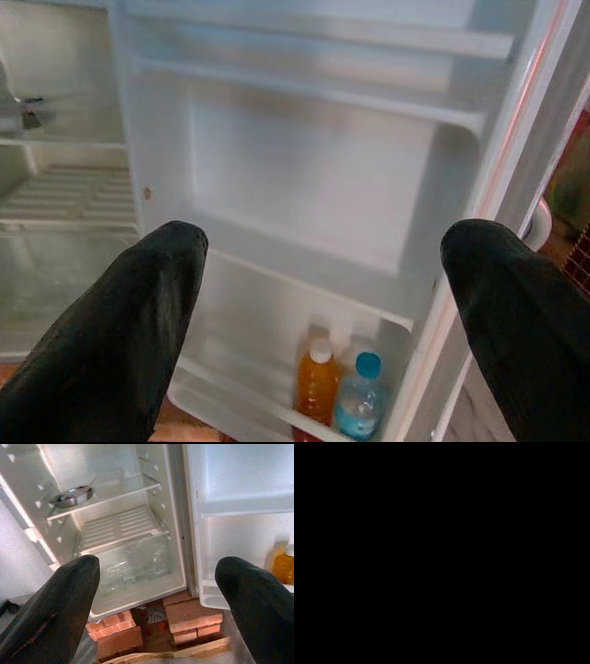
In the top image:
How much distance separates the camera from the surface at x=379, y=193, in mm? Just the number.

370

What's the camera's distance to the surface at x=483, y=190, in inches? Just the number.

10.9

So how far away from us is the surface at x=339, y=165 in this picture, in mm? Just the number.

375

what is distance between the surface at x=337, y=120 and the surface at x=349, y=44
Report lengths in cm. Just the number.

8.6

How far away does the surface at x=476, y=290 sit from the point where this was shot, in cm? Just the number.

8.6

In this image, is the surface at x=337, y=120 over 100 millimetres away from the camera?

Yes

